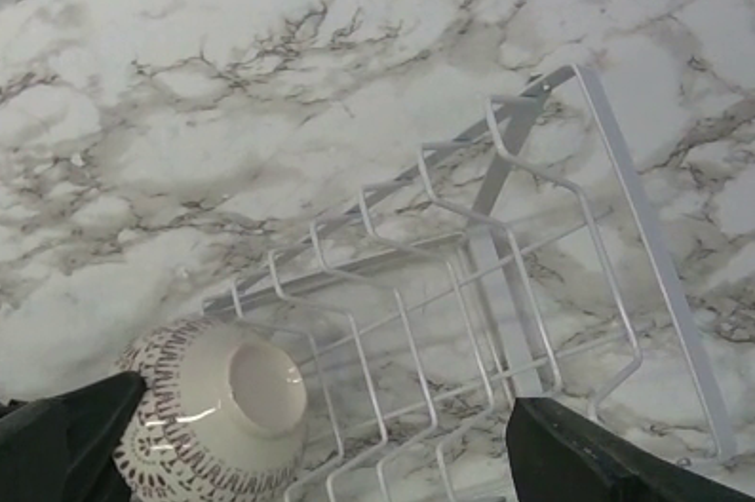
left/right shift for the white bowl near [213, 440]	4.1 centimeters to the left
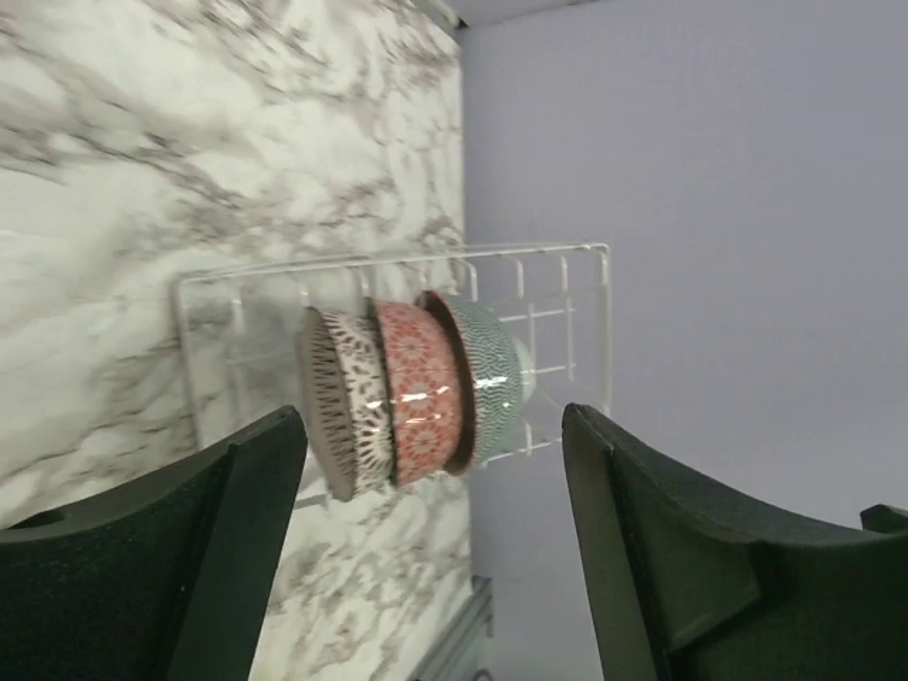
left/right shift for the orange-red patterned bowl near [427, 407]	0.8 centimeters to the left
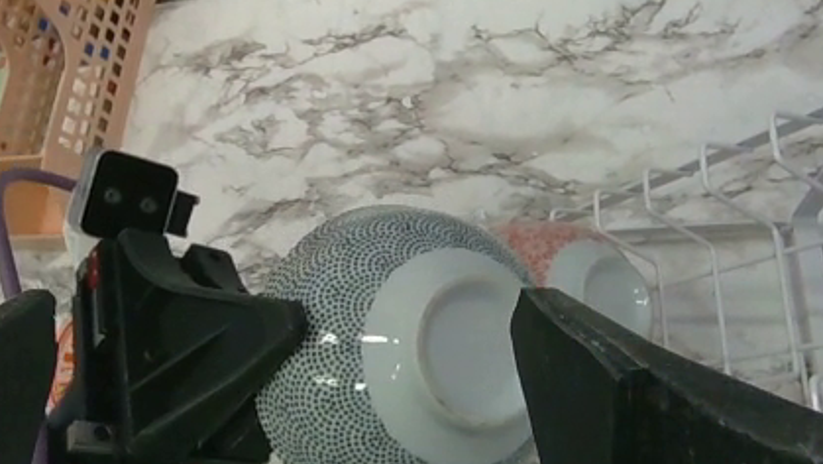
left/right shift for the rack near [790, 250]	30.4 centimeters to the right
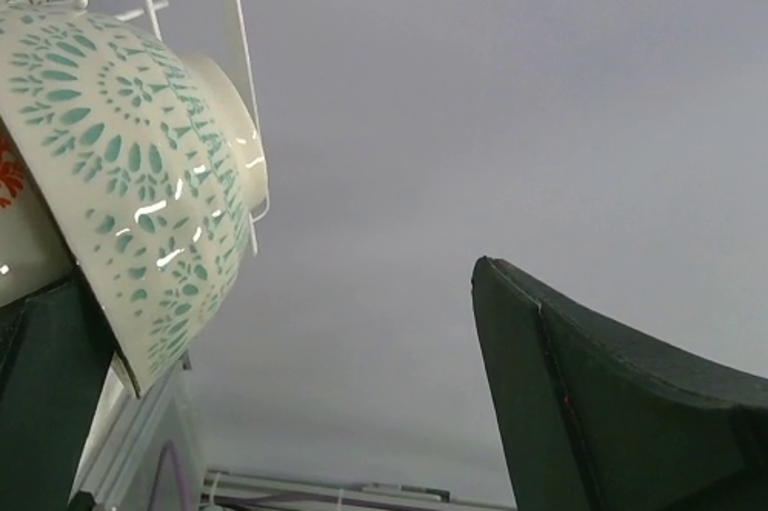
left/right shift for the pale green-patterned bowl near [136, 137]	3.4 centimeters to the left
